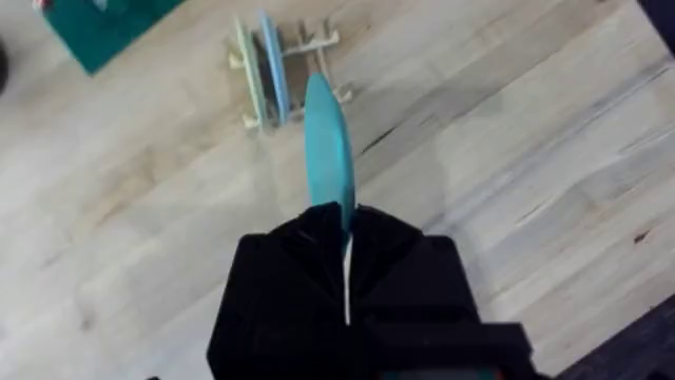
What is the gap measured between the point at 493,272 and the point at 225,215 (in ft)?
1.06

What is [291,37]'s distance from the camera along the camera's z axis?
452 millimetres

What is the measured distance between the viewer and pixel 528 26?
45.2 cm

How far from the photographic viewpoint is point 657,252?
0.45 m

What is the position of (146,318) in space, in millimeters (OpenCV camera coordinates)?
(-231, 158, 455)

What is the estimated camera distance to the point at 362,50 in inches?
17.81

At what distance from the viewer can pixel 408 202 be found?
454 millimetres

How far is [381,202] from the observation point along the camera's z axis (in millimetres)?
454

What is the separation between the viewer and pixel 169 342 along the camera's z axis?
455 millimetres

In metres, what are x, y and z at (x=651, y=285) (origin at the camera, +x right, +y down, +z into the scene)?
(0.364, 0.119, 0.453)

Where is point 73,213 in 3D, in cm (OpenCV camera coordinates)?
(-31.7, 3.5, 45.5)

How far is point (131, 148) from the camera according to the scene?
0.45 meters

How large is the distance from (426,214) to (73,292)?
427mm

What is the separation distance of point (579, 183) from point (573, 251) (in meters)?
0.08

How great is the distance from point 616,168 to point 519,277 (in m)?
0.17

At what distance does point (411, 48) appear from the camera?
0.45 m

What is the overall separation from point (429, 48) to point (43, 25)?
45.4 cm

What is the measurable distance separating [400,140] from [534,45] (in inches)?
7.58
